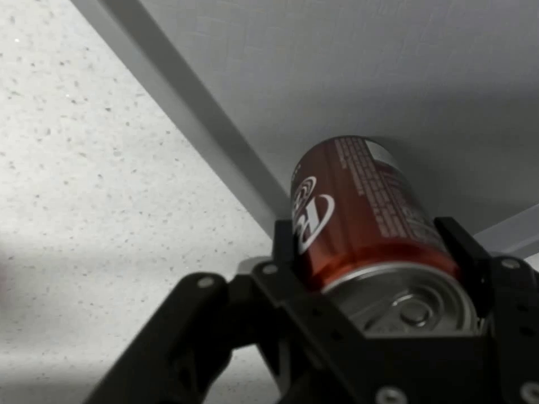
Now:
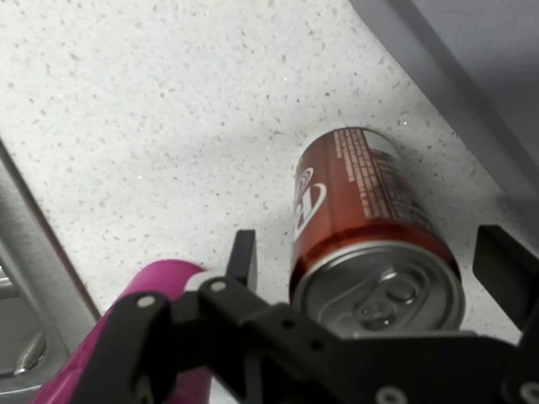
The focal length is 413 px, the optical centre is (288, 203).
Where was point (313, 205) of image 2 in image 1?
moved
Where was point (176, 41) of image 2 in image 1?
out of view
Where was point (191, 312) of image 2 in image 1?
on the gripper
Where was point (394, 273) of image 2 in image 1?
moved
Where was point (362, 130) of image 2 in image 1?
moved
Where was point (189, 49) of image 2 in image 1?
out of view
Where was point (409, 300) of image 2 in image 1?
moved
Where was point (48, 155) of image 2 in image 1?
out of view
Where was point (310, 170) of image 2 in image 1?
moved
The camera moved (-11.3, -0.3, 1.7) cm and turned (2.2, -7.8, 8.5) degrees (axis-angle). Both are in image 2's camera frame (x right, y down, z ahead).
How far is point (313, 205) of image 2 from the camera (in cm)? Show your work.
Match in image 1: it moved, so can't triangulate
Depth ≈ 15.4 cm
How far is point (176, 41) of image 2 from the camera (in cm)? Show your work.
Match in image 1: out of view, so can't triangulate
Depth ≈ 19.4 cm
